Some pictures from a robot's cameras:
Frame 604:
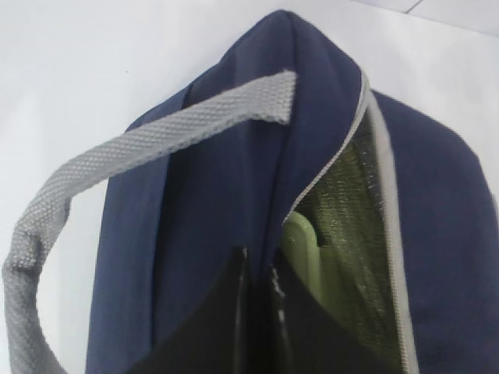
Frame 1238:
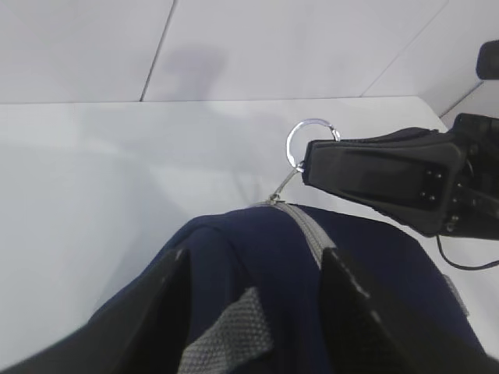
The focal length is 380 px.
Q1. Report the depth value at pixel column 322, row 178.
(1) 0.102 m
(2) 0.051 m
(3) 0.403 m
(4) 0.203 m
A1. 4

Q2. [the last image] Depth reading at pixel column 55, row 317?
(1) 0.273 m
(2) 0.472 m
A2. 1

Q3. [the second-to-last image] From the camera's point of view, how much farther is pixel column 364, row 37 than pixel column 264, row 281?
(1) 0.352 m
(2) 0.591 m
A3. 1

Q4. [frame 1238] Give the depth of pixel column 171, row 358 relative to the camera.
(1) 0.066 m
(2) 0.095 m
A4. 2

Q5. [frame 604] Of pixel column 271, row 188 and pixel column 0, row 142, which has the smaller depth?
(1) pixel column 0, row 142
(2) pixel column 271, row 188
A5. 2

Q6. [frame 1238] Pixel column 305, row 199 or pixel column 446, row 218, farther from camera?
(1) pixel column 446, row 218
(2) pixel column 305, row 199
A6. 2

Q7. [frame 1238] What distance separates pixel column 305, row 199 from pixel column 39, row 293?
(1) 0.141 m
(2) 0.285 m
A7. 2

